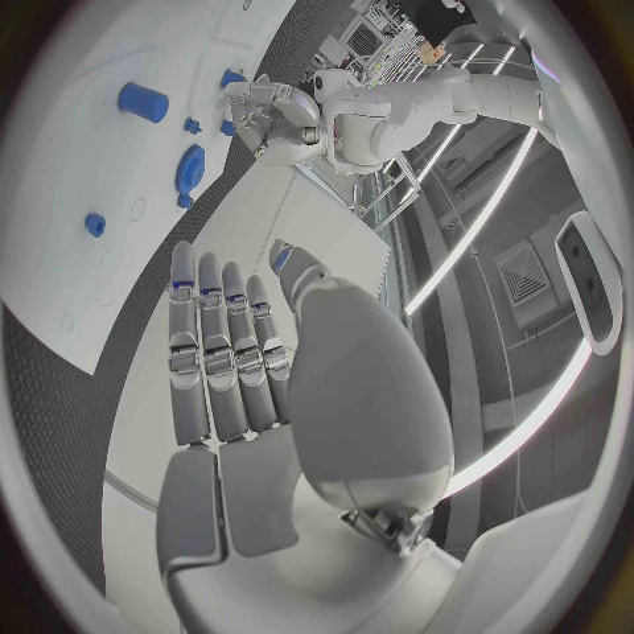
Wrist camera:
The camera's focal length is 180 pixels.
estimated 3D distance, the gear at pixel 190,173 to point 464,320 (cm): 242.3
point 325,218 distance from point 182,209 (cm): 107.2
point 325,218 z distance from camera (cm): 118.3
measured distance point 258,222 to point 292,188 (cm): 33.2
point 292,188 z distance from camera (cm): 120.4
